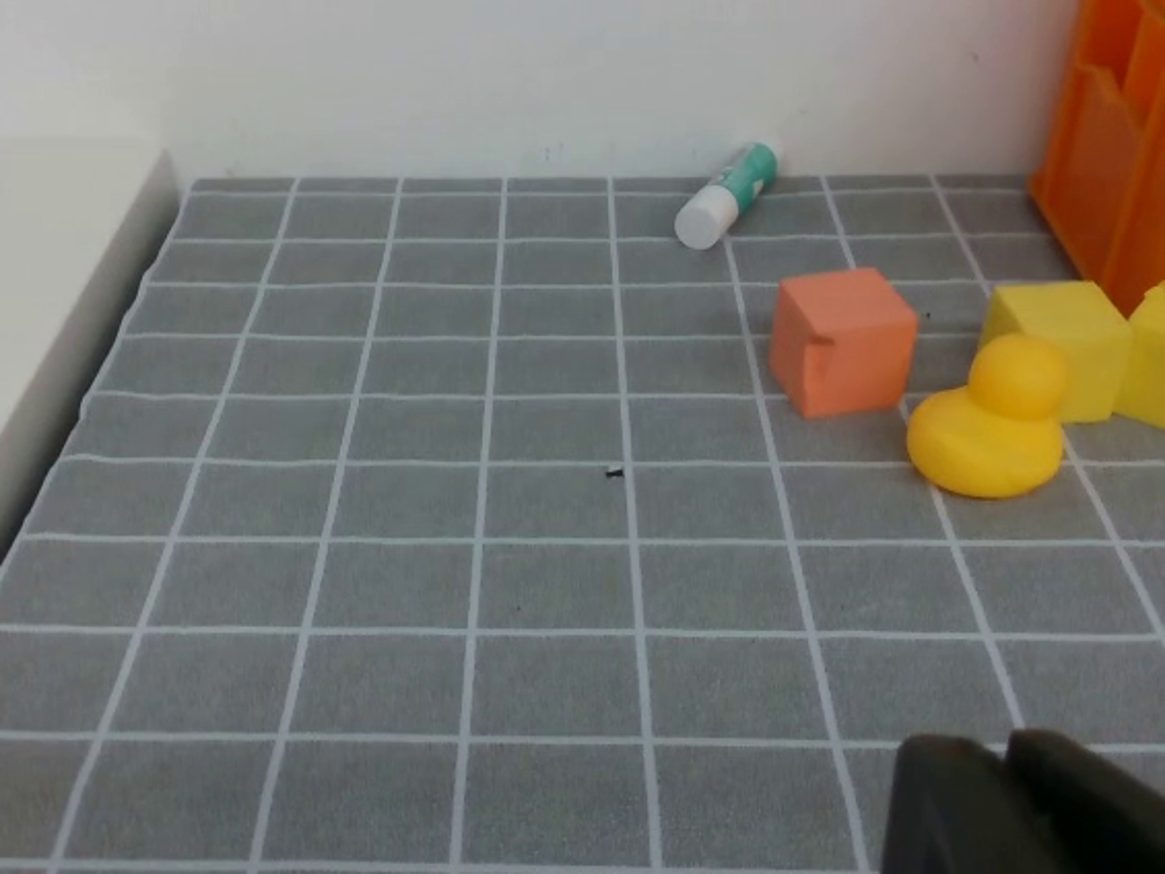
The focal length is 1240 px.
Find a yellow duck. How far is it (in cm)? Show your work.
Location: (984, 438)
Edges: (980, 497), (992, 341)
Size in the image = sqrt((992 - 980)**2 + (497 - 341)**2) = 156 px
True size ~ 5.5 cm
Depth = focal length * true size / size in the image = 1240 * 5.5 / 156 = 43.7 cm
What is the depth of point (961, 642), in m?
0.37
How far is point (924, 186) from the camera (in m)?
0.61
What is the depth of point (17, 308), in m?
0.52
